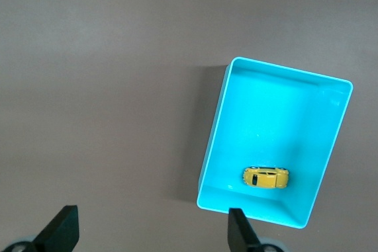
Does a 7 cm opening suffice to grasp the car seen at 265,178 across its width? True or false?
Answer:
true
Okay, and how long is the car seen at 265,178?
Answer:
roughly 10.4 cm
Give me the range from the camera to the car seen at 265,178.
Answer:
roughly 59.1 cm
